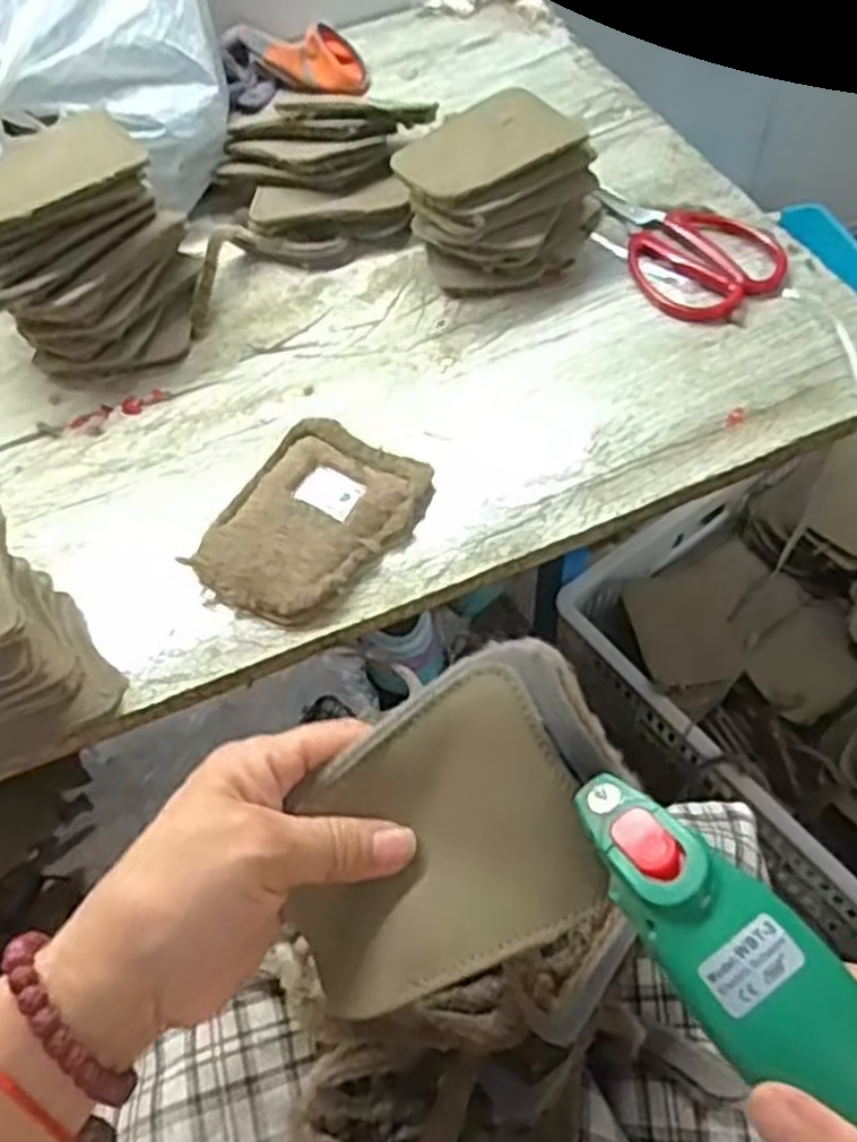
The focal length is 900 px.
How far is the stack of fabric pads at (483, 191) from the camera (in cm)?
60.8
